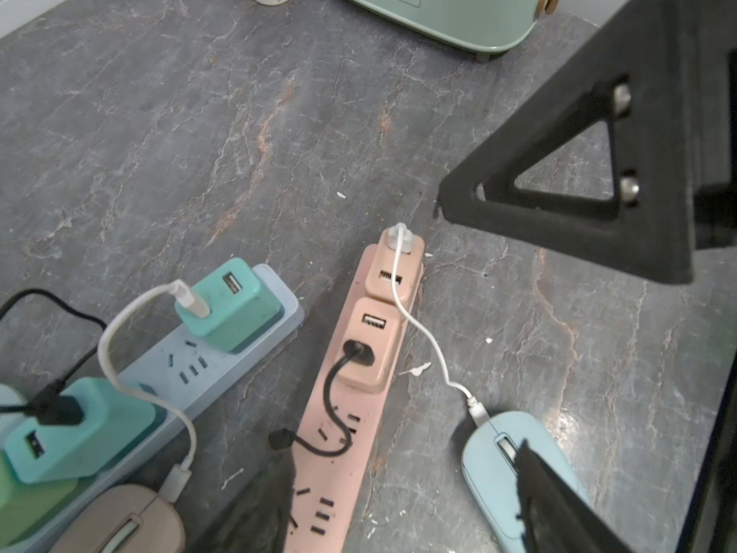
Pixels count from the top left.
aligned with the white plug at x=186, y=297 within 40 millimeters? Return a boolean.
False

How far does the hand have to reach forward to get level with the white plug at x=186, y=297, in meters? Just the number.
0.070

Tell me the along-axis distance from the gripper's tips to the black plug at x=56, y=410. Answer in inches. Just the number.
1.5

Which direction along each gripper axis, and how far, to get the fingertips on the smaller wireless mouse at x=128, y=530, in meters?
left by 0.146, down by 0.102 and forward by 0.037

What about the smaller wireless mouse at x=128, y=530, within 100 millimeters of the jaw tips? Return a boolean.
False

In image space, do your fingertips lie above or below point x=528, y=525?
Above

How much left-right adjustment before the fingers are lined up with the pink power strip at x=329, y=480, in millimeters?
left by 41

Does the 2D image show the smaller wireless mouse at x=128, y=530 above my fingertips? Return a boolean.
False

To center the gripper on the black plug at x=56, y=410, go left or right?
left

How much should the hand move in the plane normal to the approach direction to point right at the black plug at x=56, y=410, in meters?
left by 0.146 and down by 0.020

